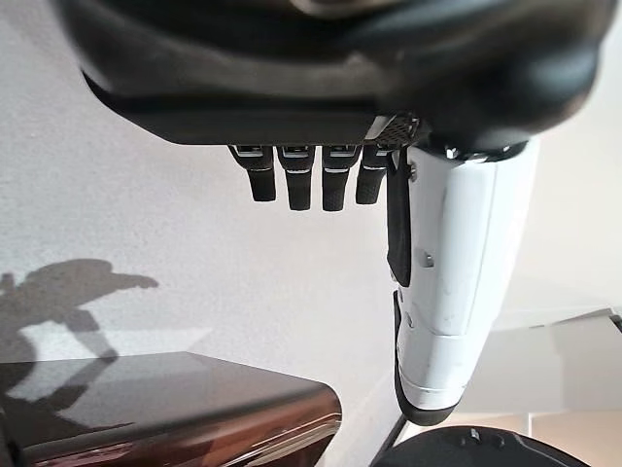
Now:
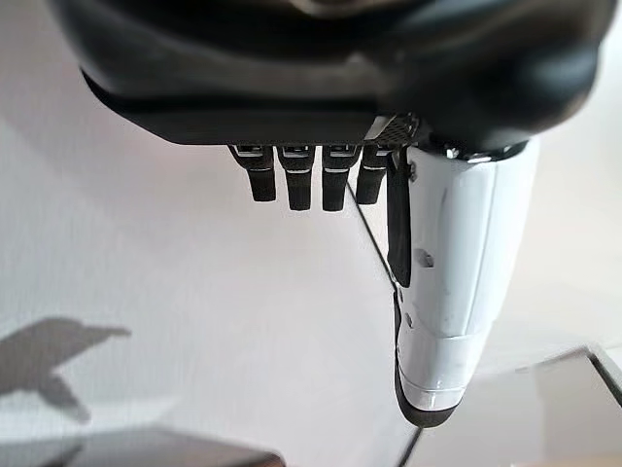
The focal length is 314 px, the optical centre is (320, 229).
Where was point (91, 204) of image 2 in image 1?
[111, 125]
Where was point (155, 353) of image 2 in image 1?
[183, 286]
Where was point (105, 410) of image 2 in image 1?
[136, 338]
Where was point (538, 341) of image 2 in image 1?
[560, 301]
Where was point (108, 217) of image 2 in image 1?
[129, 140]
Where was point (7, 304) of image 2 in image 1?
[29, 224]
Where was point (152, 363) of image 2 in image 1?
[180, 295]
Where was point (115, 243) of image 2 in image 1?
[138, 170]
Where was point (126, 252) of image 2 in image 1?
[150, 180]
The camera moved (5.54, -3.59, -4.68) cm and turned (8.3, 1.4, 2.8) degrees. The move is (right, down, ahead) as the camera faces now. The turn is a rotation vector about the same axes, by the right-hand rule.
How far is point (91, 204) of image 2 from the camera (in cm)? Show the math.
In image 1: (111, 125)
Lens distortion: small
Without the rotation = (111, 125) rotated by (-8.3, -1.4, -2.8) degrees = (103, 182)
Parallax in y = 182 - 204 = -22 px
Pixels from centre = 182 - 229 = -47 px
Depth = (focal length * move down - pixels from centre * move ahead) / parallax = (314 * (-3.59) - (-47) * (-4.68)) / (-22) = (-1127.26 - 219.96) / (-22) = -1347.22 / (-22) = 61.2 cm
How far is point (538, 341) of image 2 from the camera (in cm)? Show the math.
In image 1: (560, 301)
Lens distortion: small
Without the rotation = (560, 301) rotated by (-8.3, -1.4, -2.8) degrees = (562, 337)
Parallax in x = 562 - 538 = 24 px
Pixels from centre = 562 - 320 = 242 px
Depth = (focal length * move right - pixels from centre * move ahead) / parallax = (314 * 5.54 - 242 * (-4.68)) / 24 = (1739.56 - (-1132.56)) / 24 = 2872.12 / 24 = 119.7 cm
